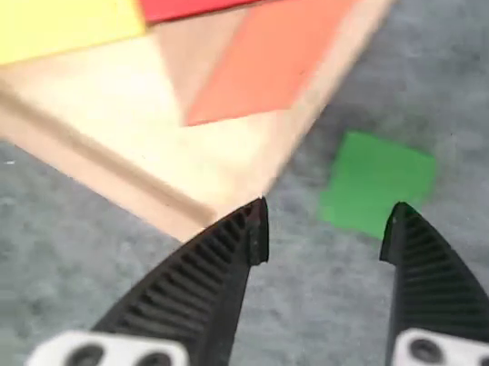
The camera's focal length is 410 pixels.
What gripper opening do I need for the green square at column 378, row 183?
Answer:
roughly 35 millimetres
